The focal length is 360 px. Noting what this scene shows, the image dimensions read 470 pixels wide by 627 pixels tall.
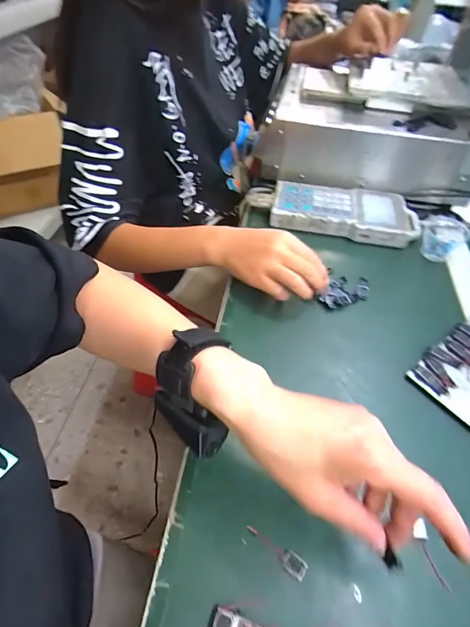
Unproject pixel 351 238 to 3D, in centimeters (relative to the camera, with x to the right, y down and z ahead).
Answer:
(17.4, -11.2, 53.3)

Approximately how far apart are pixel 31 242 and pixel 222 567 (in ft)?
0.977

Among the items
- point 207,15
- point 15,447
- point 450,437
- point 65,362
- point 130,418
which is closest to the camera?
point 15,447

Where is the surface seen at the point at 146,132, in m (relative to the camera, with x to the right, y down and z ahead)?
(-0.143, -0.294, 0.579)

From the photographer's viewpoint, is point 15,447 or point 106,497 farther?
point 106,497

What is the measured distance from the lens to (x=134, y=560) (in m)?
0.386

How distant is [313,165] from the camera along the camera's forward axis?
0.608 metres

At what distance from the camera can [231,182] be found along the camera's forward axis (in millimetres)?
802

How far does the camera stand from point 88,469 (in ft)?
3.228

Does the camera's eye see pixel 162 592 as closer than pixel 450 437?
Yes

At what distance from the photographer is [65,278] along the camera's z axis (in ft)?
0.972

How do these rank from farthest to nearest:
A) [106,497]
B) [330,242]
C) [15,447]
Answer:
[106,497] > [330,242] > [15,447]

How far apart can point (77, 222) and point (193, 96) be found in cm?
30.5

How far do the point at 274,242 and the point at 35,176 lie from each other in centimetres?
111.2

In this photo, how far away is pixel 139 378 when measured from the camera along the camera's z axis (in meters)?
1.130

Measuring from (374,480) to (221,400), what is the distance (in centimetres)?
10.3

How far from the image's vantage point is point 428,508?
199 mm

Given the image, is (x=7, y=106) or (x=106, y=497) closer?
(x=106, y=497)

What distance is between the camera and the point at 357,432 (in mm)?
213

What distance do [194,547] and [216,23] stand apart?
794mm

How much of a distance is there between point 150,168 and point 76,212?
161mm

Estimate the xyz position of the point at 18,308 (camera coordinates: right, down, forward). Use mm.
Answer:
(-149, -4, 244)

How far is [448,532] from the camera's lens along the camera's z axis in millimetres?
200
